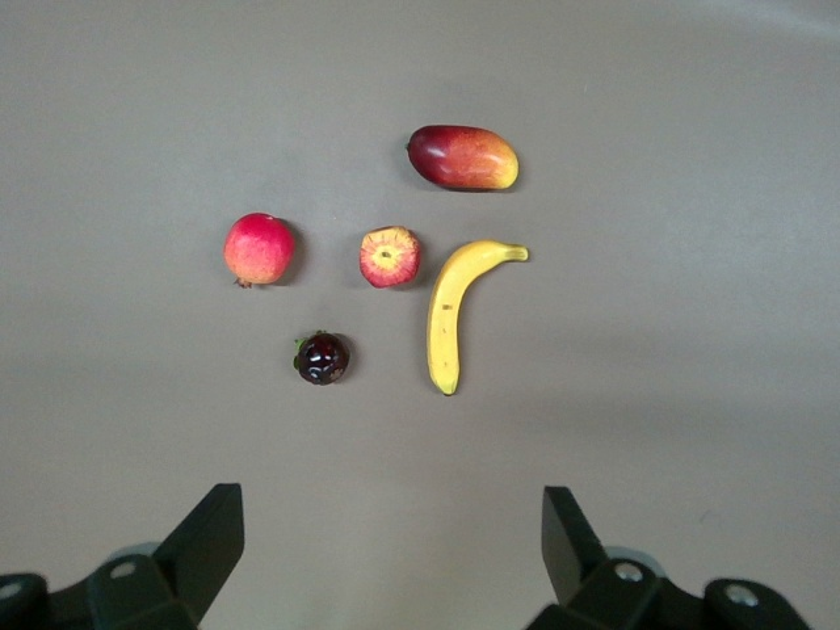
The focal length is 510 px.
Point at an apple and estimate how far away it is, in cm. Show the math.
Location: (389, 255)
Edges: (360, 256), (420, 256)
Size in pixels = 420 − 360 = 60 px
Physical size ≈ 6.4 cm
Distance from the camera = focal length × physical size / size in pixels = 510 × 6.4 / 60 = 54.4 cm
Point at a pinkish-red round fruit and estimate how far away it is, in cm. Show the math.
Location: (257, 250)
Edges: (227, 264), (291, 233)
Size in pixels = √((291 − 227)² + (264 − 233)²) = 71 px
Physical size ≈ 7.6 cm
Distance from the camera = focal length × physical size / size in pixels = 510 × 7.6 / 71 = 54.6 cm
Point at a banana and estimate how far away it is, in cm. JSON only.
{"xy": [474, 259], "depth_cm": 56.3}
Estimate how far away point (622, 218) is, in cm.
58.2
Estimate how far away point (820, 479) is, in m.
0.601
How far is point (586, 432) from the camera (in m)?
0.613
